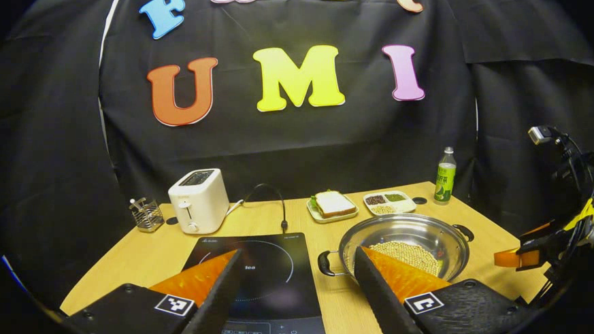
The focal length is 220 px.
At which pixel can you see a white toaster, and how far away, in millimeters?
[199,200], 532 millimeters

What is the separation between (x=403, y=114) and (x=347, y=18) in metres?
0.535

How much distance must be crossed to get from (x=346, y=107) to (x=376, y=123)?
14.4 cm

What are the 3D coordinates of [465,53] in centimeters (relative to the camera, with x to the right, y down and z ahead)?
(80.3, -61.1, 65.7)

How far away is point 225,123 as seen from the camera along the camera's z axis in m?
0.777

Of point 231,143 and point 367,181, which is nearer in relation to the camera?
point 231,143

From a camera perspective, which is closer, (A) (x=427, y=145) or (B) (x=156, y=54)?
(B) (x=156, y=54)

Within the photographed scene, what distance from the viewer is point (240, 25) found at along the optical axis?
672 mm

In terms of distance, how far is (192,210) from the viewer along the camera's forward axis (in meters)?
0.529

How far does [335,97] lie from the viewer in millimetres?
796

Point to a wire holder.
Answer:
[145,214]

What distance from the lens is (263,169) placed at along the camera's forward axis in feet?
2.740

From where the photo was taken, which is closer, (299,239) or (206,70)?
(299,239)

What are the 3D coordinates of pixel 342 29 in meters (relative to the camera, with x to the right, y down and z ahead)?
(0.185, -0.646, 0.718)

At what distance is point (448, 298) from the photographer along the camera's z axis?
58mm

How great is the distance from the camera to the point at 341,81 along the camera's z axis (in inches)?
30.76

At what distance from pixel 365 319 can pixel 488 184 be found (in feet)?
3.196

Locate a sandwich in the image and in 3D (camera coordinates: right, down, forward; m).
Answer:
(333, 205), at (0.109, 0.130, 0.635)

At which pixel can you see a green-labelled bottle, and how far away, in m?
(445,176), 0.534 m

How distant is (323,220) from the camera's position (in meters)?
0.598

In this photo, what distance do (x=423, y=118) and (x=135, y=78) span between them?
49.59 inches
